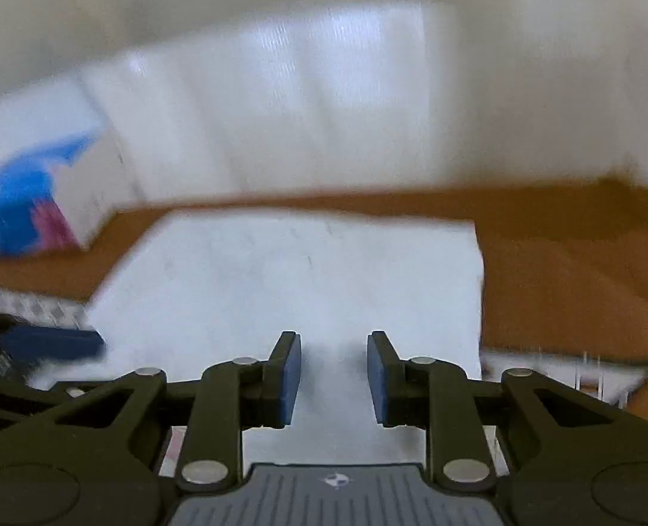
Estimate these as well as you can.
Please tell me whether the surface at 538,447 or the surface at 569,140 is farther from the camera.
the surface at 569,140
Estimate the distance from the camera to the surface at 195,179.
34.0 cm
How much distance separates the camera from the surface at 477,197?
27.0 cm
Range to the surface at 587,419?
6.9 cm
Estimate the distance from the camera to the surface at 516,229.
24.0 cm
